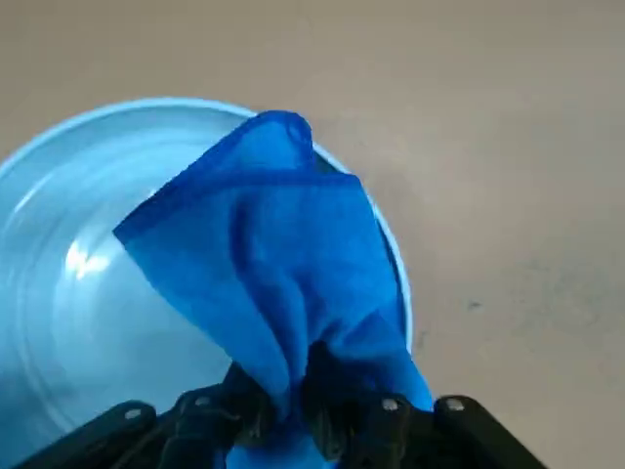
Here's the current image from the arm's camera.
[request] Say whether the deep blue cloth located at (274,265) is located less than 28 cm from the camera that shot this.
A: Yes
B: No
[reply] A: Yes
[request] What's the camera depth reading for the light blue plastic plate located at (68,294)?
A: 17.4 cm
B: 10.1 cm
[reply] A: 17.4 cm
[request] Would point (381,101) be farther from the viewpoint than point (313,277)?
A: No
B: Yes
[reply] B: Yes
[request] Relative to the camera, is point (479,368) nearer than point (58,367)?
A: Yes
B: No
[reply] B: No
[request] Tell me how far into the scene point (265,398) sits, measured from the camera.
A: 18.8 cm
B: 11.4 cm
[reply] B: 11.4 cm
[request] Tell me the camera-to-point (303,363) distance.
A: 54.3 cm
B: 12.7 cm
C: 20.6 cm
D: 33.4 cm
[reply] B: 12.7 cm
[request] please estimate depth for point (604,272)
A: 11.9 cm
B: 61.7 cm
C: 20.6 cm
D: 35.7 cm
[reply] C: 20.6 cm
